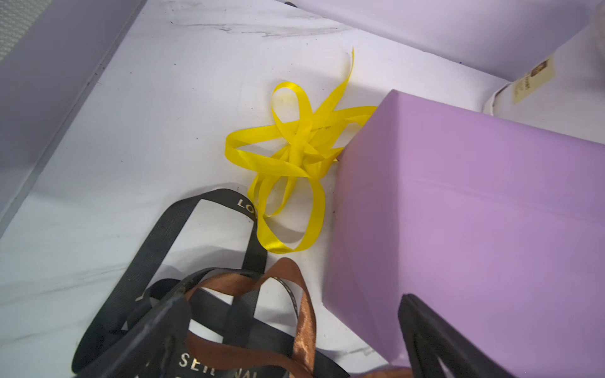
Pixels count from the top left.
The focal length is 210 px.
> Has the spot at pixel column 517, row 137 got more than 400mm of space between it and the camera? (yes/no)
No
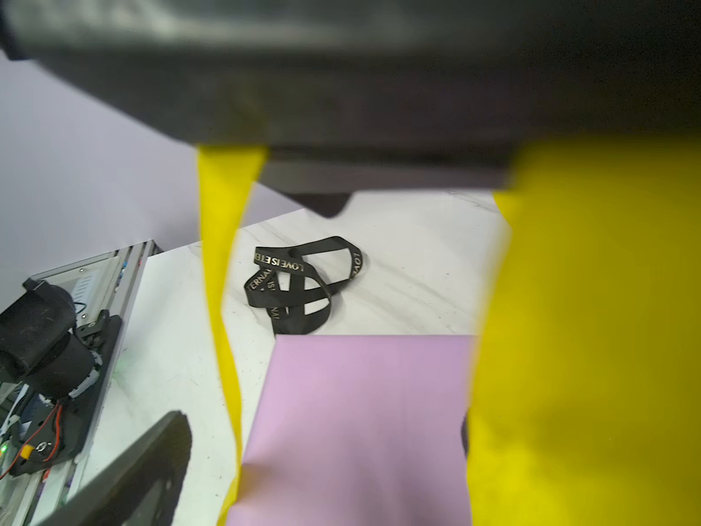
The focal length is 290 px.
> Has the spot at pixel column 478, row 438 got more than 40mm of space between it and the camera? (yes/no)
Yes
